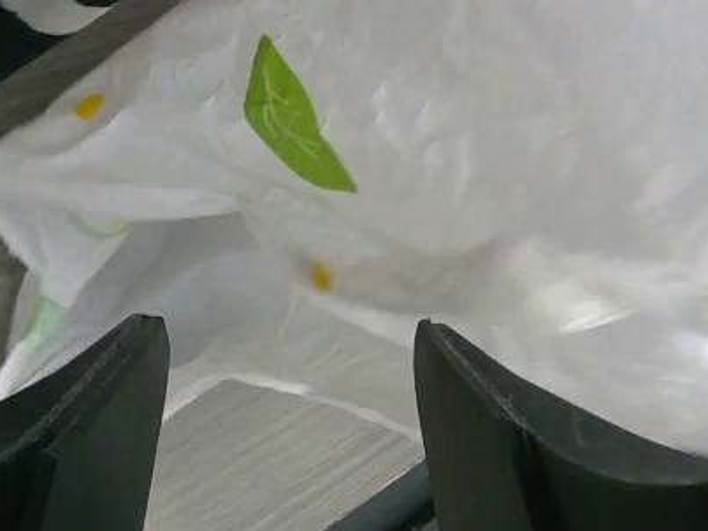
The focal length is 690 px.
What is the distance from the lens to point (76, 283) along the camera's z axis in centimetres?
34.9

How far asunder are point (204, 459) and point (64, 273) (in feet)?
0.46

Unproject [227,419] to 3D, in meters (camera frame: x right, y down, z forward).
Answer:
(-0.077, 0.093, 0.415)

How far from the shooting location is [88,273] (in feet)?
1.15

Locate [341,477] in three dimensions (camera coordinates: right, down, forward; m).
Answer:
(-0.009, 0.140, 0.461)

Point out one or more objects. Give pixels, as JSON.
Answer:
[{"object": "bag", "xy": [529, 152]}]

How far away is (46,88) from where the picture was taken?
0.36 metres

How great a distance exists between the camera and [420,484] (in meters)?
0.51

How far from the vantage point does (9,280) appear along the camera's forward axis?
34.7cm

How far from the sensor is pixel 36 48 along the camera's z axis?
9.21 inches

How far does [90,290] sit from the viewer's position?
35.5 cm

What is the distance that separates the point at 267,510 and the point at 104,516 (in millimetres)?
350

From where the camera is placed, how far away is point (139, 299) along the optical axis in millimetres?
367
